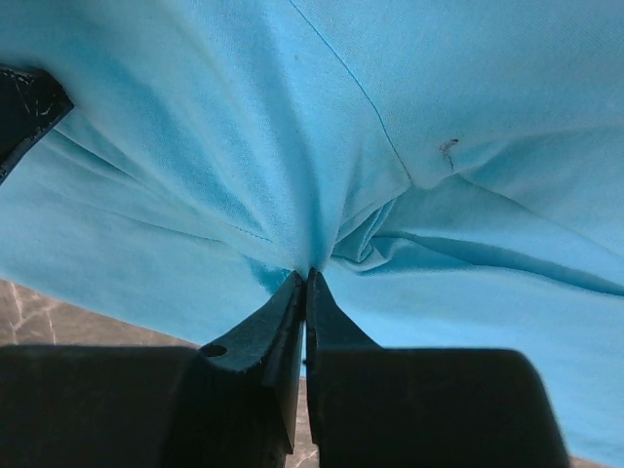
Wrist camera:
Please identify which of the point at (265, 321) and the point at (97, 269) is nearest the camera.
the point at (265, 321)

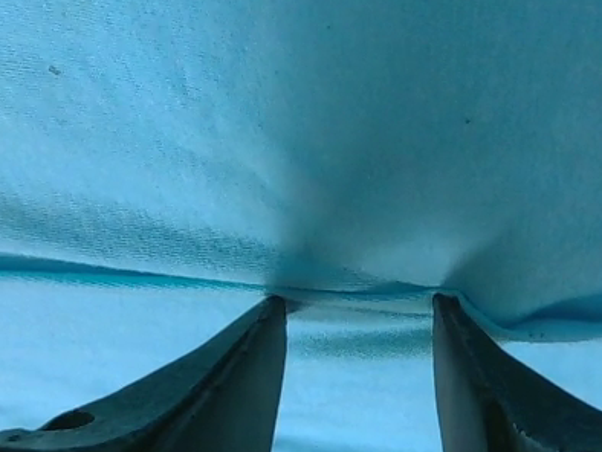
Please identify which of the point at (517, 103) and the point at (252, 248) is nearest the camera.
the point at (517, 103)

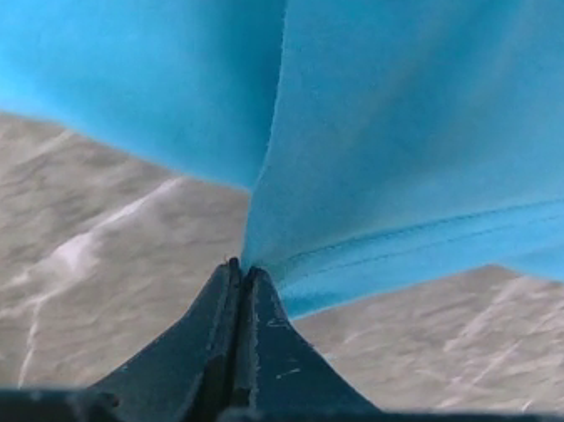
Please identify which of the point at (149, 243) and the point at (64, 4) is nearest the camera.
the point at (64, 4)

